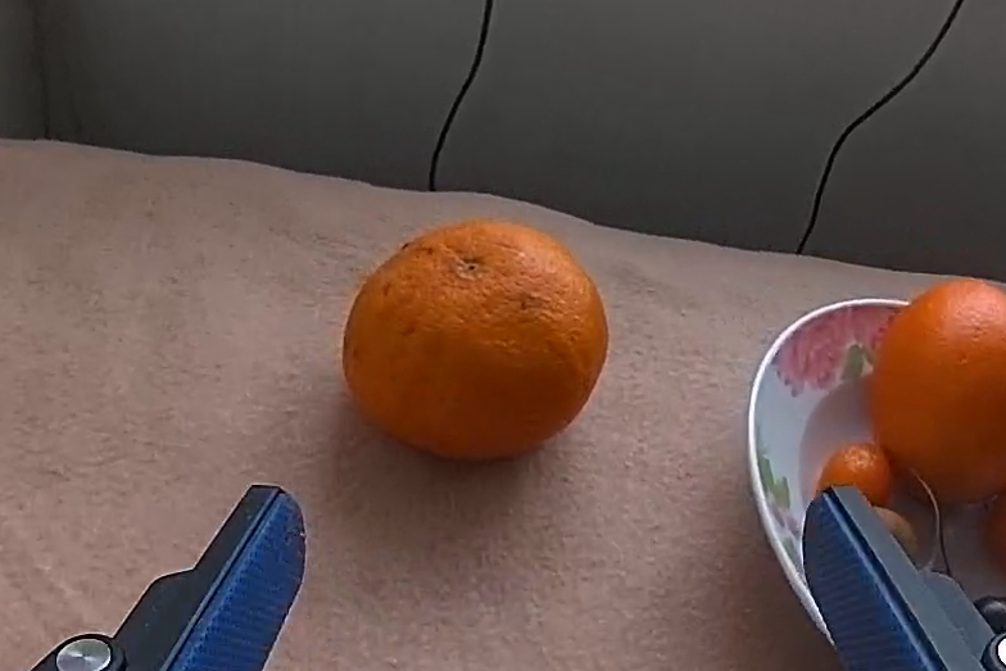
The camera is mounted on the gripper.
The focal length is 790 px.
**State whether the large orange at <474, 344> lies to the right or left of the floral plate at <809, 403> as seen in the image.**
left

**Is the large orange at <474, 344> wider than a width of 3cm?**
Yes.

